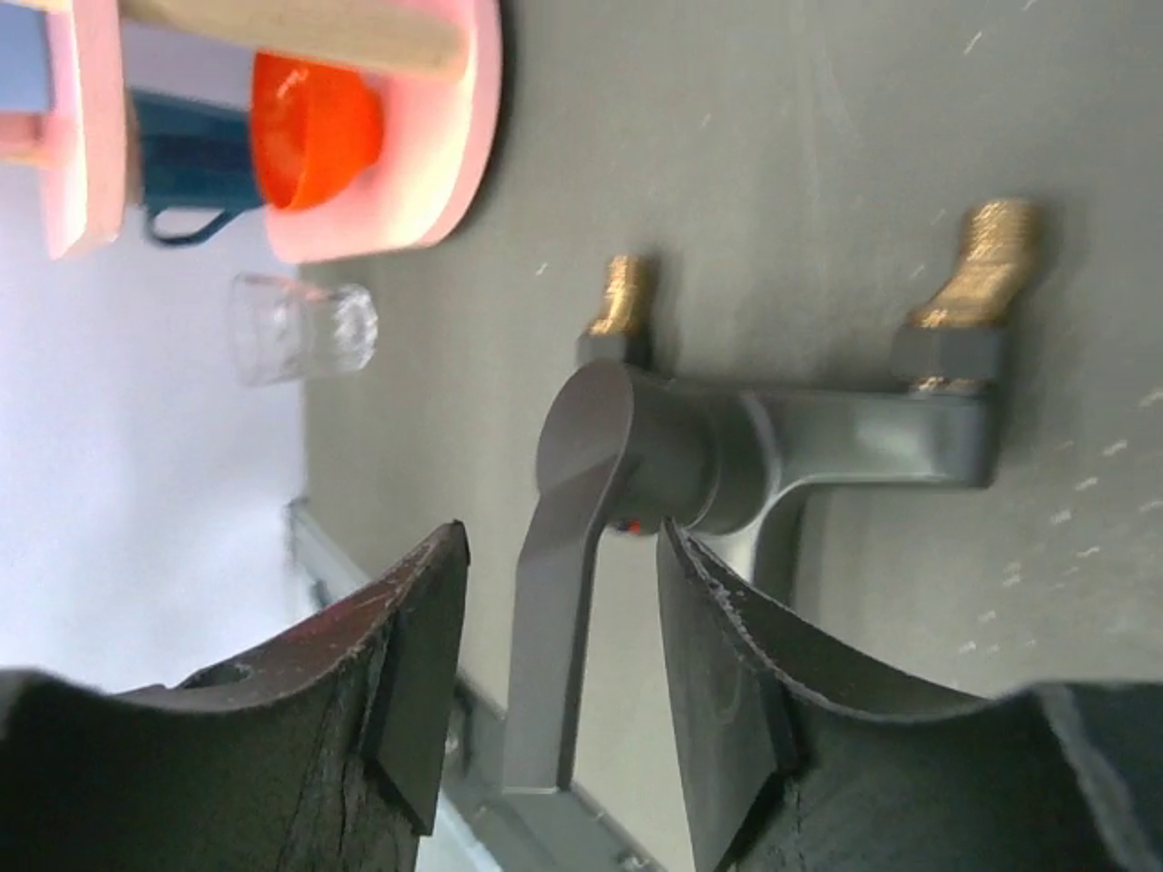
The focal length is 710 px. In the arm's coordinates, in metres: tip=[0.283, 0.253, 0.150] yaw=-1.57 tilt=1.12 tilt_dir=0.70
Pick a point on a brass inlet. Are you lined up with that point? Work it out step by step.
Brass inlet: pixel (1003, 227)
Where the gripper would land if lowered vertically: (844, 486)
Error right in the image ≈ 0.036 m
Error up in the image ≈ 0.072 m
Image right, in the arm's axes = (cos(yaw), sin(yaw)) = (cos(-1.57), sin(-1.57)) = (0.001, -1.000)
Image up, in the arm's axes = (-sin(yaw), cos(yaw)) = (1.000, 0.001)
Move = error right * image right + error up * image up = 0.036 * (0.001, -1.000) + 0.072 * (1.000, 0.001) = (0.072, -0.036) m
Target = tip + move = (0.283, 0.253) + (0.072, -0.036) = (0.355, 0.217) m
Distance to move = sqrt(0.072^2 + (-0.036)^2) = 0.080 m
Lined up (within 0.02 m)? 0.080 >= 0.02, so no
